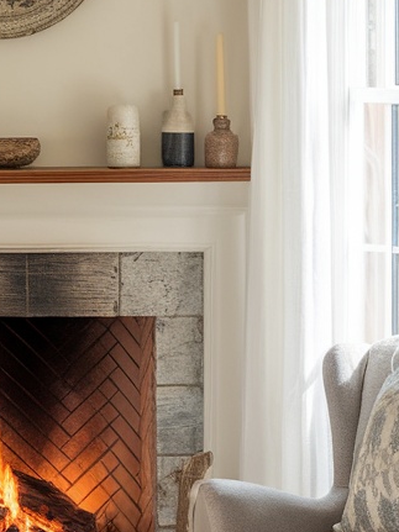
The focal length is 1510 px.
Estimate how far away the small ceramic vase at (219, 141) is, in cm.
455.1
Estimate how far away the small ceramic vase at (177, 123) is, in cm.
455.1
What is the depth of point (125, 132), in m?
4.531
